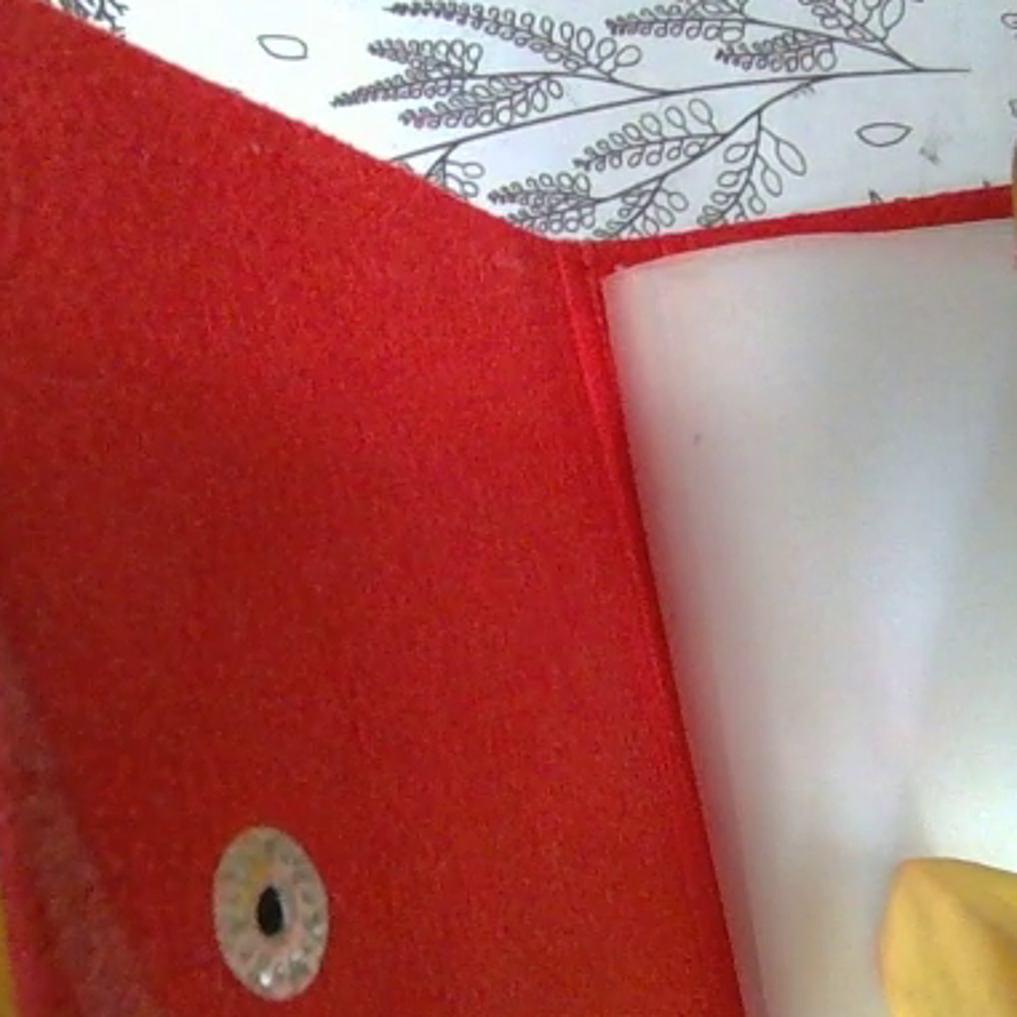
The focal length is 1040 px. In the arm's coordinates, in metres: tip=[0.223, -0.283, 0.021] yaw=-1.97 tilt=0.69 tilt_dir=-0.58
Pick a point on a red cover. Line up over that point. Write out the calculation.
Red cover: pixel (278, 433)
Going straight down, the gripper lands at: (464, 921)
Gap right in the picture ≈ -0.015 m
Gap up in the picture ≈ 0.034 m
Picture right, in the arm's axes = (cos(yaw), sin(yaw)) = (cos(-1.97), sin(-1.97)) = (-0.389, -0.921)
Picture up, in the arm's axes = (-sin(yaw), cos(yaw)) = (0.921, -0.389)
Move = gap right · picture right + gap up · picture up = -0.015 · (-0.389, -0.921) + 0.034 · (0.921, -0.389) = (0.037, 0.001) m
Target = tip + move = (0.223, -0.283) + (0.037, 0.001) = (0.260, -0.282) m
Distance to move = √(0.037² + 0.001²) = 0.037 m
Lined up before the move (within 0.02 m)? 0.037 ≥ 0.02, so no
